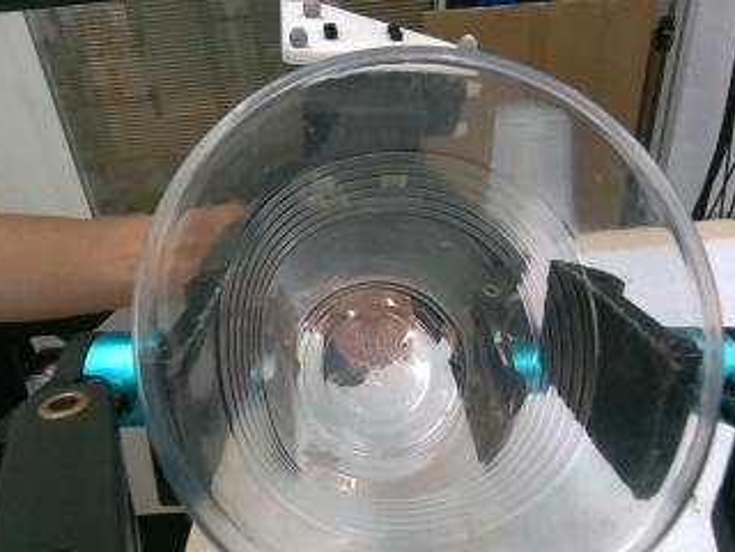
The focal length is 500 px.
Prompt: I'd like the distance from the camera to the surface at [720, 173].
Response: Around 1.176 m

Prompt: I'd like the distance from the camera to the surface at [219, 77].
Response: Around 1.901 m

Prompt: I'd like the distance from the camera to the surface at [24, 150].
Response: Around 2.064 m

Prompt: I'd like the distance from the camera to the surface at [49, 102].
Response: Around 1.973 m

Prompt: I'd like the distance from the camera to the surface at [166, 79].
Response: Around 1.899 m

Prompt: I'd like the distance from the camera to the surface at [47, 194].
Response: Around 2.154 m

